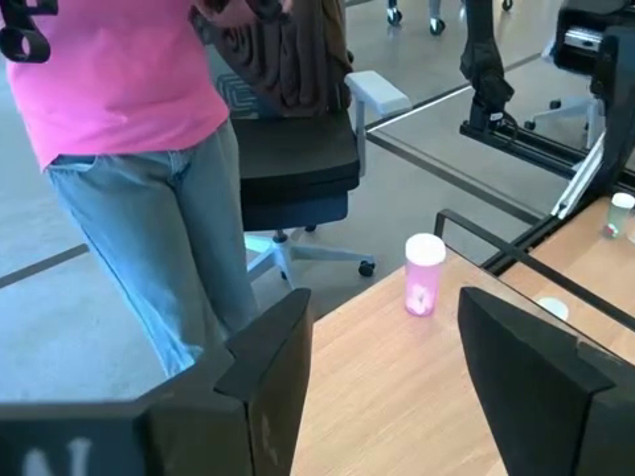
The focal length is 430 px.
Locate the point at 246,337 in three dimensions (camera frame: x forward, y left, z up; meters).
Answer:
(0.077, 0.012, -0.018)

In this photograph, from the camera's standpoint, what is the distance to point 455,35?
12.437 ft

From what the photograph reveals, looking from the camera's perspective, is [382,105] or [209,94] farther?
[382,105]

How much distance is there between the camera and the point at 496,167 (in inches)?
87.43

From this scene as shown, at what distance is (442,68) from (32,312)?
2989mm

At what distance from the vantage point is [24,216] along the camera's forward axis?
2250mm

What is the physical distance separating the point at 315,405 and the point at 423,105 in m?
2.932

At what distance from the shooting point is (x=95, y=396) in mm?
1418

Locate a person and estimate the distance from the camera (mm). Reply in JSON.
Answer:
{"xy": [130, 132], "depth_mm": 721}

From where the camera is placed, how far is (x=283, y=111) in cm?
139.9

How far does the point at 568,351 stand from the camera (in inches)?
2.63

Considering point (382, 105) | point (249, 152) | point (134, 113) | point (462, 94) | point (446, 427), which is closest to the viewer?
point (446, 427)

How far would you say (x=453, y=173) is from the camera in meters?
2.205

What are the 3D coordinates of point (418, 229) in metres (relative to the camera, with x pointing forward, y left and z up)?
(1.866, -0.453, 0.039)

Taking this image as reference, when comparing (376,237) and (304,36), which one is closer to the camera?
(304,36)

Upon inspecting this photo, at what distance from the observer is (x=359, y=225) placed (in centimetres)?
193.1

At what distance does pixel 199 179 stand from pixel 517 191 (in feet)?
5.629

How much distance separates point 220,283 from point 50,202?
177.3cm
